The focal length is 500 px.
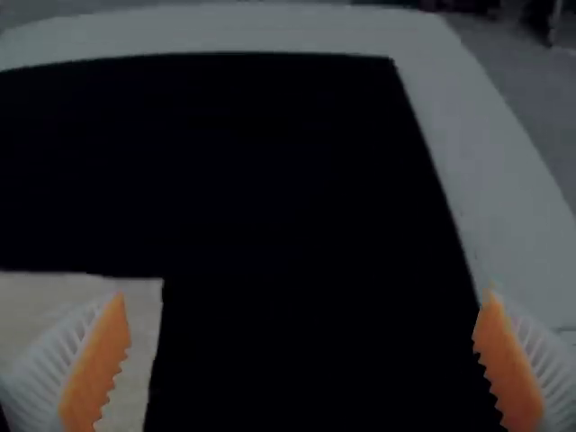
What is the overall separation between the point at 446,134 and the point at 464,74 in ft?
0.74

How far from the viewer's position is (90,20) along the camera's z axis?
90.7 centimetres

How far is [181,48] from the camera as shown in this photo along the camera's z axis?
80.0cm

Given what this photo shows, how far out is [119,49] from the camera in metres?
0.79

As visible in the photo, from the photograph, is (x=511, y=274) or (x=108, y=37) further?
(x=108, y=37)

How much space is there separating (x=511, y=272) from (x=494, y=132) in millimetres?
275

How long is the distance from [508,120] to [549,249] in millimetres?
281

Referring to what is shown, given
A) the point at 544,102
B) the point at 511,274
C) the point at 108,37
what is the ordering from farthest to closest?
the point at 544,102 → the point at 108,37 → the point at 511,274

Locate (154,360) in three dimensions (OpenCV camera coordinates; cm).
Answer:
(-11.6, 11.2, 38.4)

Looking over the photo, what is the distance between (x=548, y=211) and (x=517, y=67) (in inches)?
98.35

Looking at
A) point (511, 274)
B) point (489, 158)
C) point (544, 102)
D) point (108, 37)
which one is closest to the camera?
point (511, 274)

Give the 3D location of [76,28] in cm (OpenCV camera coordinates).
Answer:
(-46.1, -41.8, 87.9)

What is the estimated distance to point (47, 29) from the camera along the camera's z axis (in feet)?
2.92

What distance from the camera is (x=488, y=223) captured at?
0.54 meters

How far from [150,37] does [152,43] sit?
0.03 meters

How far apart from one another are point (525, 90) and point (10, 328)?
8.841ft

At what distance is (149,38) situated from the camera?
0.83m

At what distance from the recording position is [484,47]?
2.77 metres

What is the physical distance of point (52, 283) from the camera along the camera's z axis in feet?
1.40

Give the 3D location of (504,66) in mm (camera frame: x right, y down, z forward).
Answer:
(1265, -959, 2606)

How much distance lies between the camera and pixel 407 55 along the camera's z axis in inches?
33.02

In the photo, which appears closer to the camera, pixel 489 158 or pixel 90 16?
pixel 489 158

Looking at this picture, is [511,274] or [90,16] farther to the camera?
[90,16]
